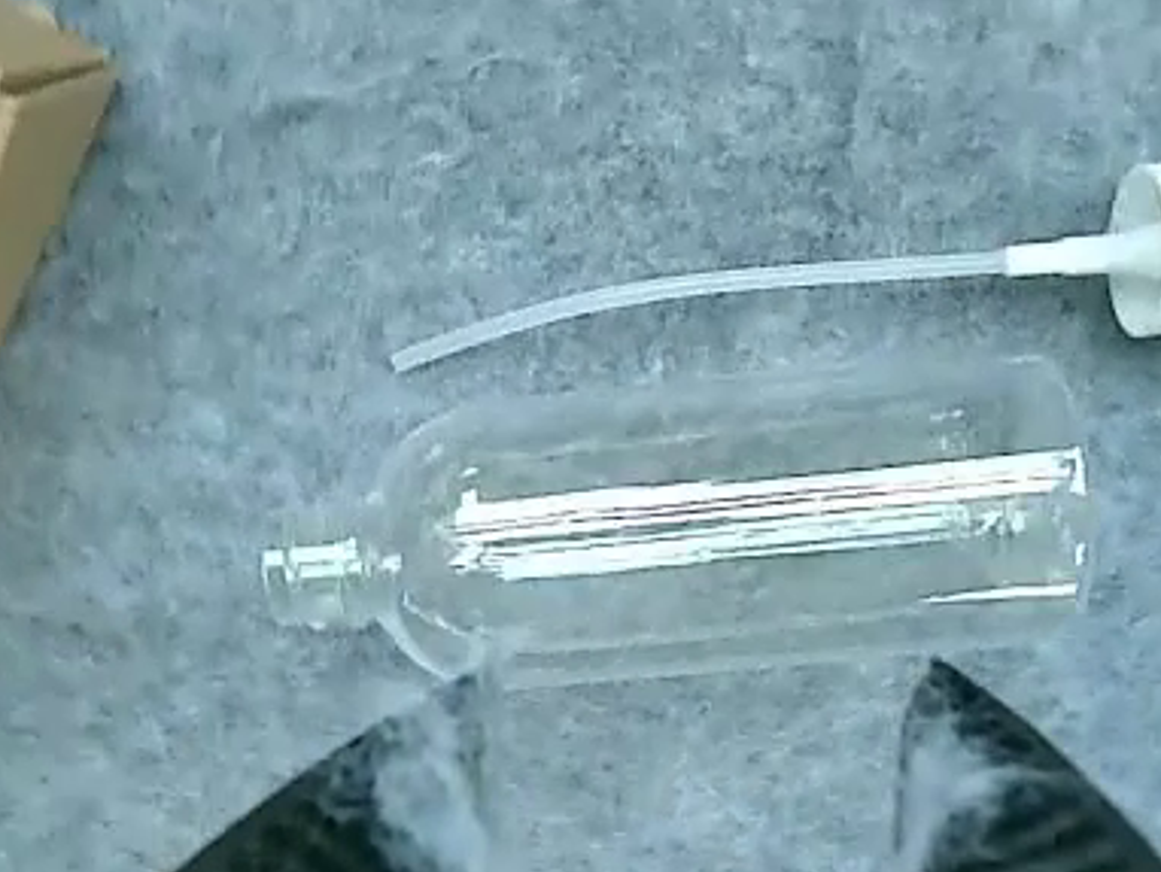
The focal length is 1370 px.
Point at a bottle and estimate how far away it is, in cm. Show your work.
Pixel: (800, 518)
Opposite edges: (262, 565), (1088, 492)
Apparent span = sqrt((1088 - 262)^2 + (565 - 492)^2) = 829 px
True span: about 13.0 cm
Distance from the camera = focal length * true span / apparent span = 1370 * 13.0 / 829 = 21.5 cm
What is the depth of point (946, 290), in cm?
20.0
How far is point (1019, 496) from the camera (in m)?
0.21
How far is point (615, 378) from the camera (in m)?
0.21
